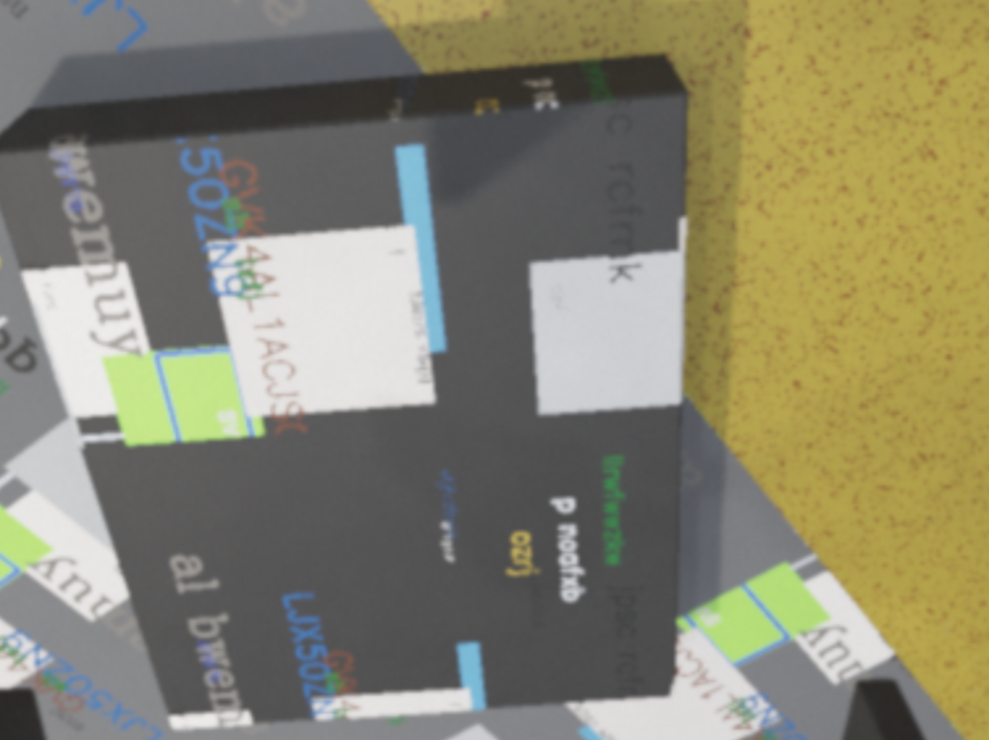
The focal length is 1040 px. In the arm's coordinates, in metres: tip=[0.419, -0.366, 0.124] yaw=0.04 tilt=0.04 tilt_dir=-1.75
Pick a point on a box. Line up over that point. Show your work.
Box: pixel (376, 379)
Where the gripper would land: (450, 336)
Offset right in the image ≈ -0.015 m
Offset up in the image ≈ -0.010 m
Image right, in the arm's axes = (cos(yaw), sin(yaw)) = (cos(0.04), sin(0.04)) = (0.999, 0.040)
Image up, in the arm's axes = (-sin(yaw), cos(yaw)) = (-0.040, 0.999)
Move = offset right * image right + offset up * image up = -0.015 * (0.999, 0.040) + (-0.010) * (-0.040, 0.999) = (-0.015, -0.011) m
New position = tip + move = (0.419, -0.366) + (-0.015, -0.011) = (0.404, -0.377) m
Length of the move = sqrt((-0.015)^2 + (-0.011)^2) = 0.019 m
Lined up before moving (within 0.02 m)? 0.019 < 0.02, so yes
